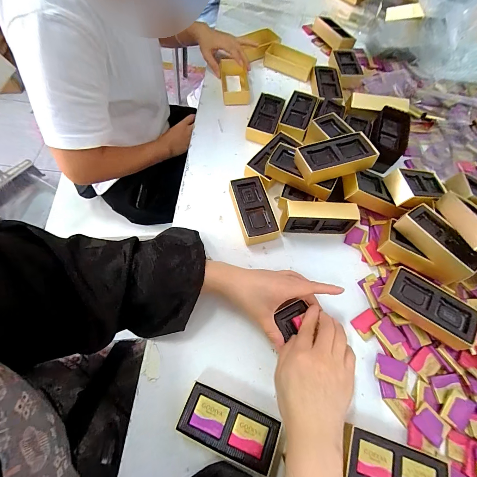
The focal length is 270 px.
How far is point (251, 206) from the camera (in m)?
0.435
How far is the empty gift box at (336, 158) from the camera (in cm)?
42.2
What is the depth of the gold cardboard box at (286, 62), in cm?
62.8
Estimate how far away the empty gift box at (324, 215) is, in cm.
44.0
